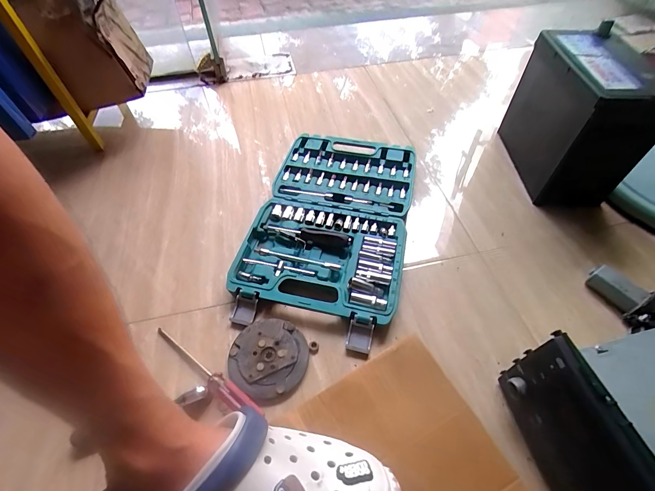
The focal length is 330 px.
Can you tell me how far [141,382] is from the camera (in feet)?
0.813

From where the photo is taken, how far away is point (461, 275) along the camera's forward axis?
1.683 ft

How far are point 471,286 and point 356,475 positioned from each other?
32.5 cm

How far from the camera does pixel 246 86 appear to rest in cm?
82.9

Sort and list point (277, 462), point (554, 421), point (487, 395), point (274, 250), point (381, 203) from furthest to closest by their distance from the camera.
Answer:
point (381, 203), point (274, 250), point (487, 395), point (554, 421), point (277, 462)

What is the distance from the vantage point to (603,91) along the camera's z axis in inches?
18.63

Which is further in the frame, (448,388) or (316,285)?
(316,285)

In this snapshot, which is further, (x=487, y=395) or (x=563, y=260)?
(x=563, y=260)

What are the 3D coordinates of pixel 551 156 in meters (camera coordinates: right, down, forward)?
(0.385, -0.153, 0.570)

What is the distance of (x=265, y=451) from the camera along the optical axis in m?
0.282

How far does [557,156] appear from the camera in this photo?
1.812 ft

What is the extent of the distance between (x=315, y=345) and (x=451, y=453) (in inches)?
7.68

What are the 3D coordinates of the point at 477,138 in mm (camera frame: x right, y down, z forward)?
(1028, -729, 2259)

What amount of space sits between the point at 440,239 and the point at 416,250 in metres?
0.045

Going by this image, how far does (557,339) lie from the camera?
328 millimetres

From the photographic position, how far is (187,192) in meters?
0.636

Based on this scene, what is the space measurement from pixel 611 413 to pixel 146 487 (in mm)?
383

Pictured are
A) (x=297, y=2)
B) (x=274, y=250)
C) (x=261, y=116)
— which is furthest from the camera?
(x=297, y=2)

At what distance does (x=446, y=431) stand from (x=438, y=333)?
147 millimetres

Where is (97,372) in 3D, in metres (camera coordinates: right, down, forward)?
(-0.158, 0.088, 0.227)

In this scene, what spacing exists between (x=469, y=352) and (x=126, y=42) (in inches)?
31.55

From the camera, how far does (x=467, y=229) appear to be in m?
0.573
